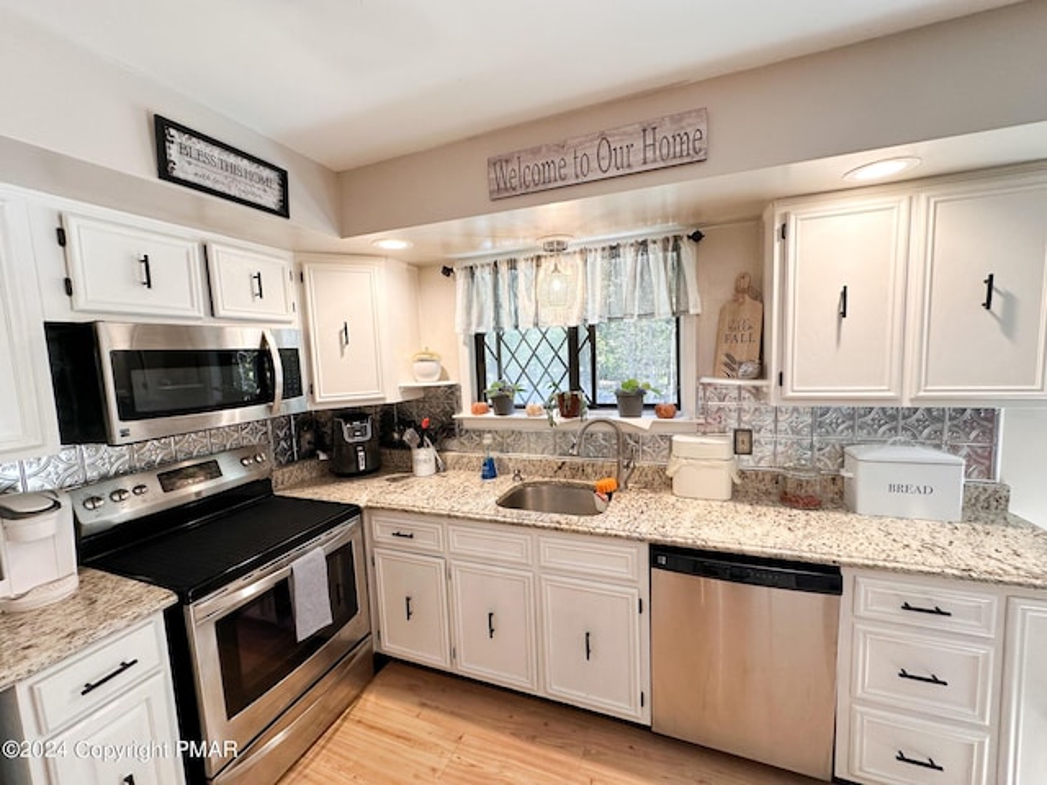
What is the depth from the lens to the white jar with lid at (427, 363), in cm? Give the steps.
Edges: (427, 347), (427, 383)
True size across the line of sight ≈ 20.8 cm
Size in pixels = 383 - 347 = 36 px
Focal length ≈ 430 px
Distance from the camera = focal length × true size / size in pixels = 430 × 20.8 / 36 = 248.4 cm
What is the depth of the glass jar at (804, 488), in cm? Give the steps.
Edges: (801, 467), (801, 509)
True size across the line of sight ≈ 18.4 cm
Size in pixels = 509 - 467 = 42 px
Distance from the camera = focal length × true size / size in pixels = 430 × 18.4 / 42 = 188.4 cm
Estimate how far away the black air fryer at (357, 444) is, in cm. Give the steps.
Edges: (354, 410), (354, 477)
True size across the line of sight ≈ 38.8 cm
Size in pixels = 477 - 410 = 67 px
Distance from the camera = focal length × true size / size in pixels = 430 × 38.8 / 67 = 249.0 cm
